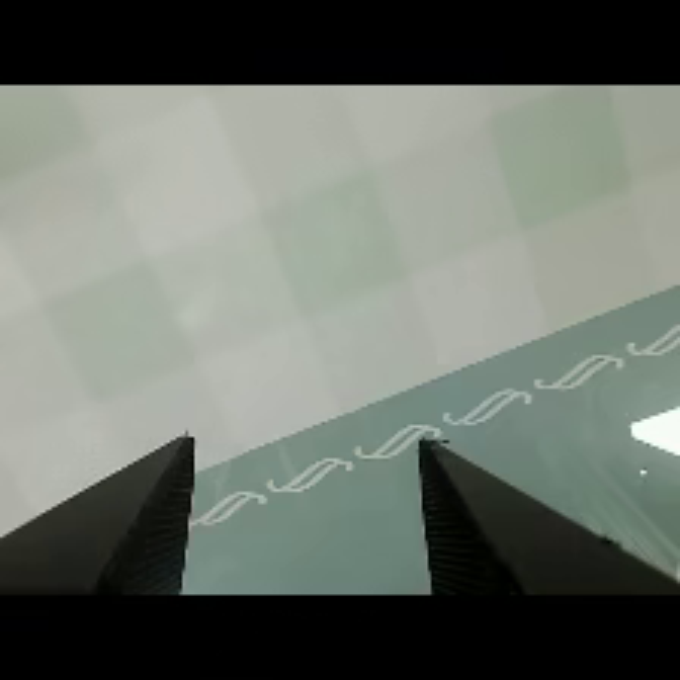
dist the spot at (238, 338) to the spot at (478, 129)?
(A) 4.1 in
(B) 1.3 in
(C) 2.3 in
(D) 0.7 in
(A) 4.1 in

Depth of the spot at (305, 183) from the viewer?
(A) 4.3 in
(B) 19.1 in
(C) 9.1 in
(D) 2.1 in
(C) 9.1 in

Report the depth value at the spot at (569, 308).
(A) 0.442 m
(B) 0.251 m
(B) 0.251 m

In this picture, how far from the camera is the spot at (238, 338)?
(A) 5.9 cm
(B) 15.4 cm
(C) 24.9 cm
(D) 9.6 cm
(C) 24.9 cm

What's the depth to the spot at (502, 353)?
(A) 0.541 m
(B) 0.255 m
(B) 0.255 m

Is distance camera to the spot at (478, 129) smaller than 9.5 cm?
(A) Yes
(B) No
(B) No

